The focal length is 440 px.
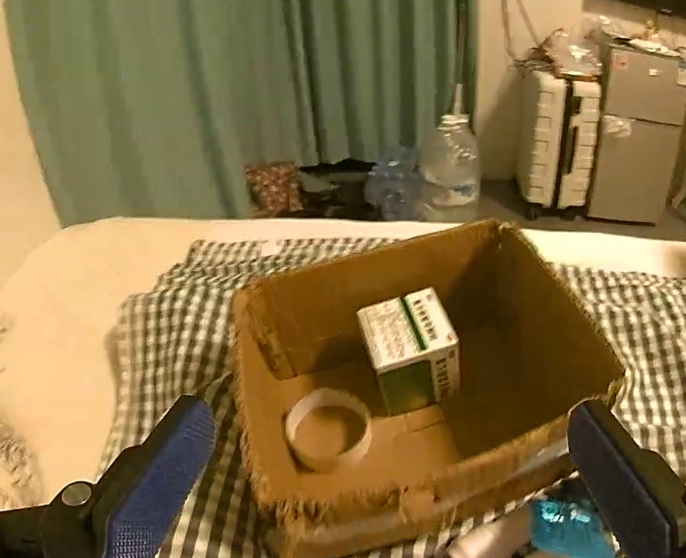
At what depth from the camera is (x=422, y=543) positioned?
1.052 feet

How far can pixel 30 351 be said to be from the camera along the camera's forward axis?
55.3cm

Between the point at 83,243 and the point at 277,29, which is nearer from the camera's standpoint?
the point at 83,243

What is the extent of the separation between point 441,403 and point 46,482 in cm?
46.8

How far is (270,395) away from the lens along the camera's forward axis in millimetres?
405

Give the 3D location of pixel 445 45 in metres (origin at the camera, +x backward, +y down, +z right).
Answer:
(-1.868, -1.114, 0.465)

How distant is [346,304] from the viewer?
438 millimetres

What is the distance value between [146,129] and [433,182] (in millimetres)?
1092

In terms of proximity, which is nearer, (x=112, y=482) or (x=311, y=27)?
(x=112, y=482)

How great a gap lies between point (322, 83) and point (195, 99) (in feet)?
3.133

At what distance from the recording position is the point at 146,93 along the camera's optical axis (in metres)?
1.075

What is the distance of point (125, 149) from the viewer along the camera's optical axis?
3.422 ft

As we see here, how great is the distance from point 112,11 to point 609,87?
1723mm

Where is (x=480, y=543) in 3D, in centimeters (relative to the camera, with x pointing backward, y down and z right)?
(-29.0, 20.8, 10.2)

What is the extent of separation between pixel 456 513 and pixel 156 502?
0.285 meters

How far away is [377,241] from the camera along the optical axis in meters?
0.641

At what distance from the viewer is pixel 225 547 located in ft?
0.935

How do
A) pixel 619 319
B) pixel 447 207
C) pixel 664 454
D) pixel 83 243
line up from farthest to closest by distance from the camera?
pixel 447 207
pixel 83 243
pixel 619 319
pixel 664 454

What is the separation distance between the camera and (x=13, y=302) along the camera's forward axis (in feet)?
2.061

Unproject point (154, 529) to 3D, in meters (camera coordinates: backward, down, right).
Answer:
(-0.076, 0.052, -0.041)

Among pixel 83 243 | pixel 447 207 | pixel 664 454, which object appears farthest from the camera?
pixel 447 207

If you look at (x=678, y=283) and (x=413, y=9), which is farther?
(x=413, y=9)

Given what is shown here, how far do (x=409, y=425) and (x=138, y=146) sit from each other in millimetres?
1049
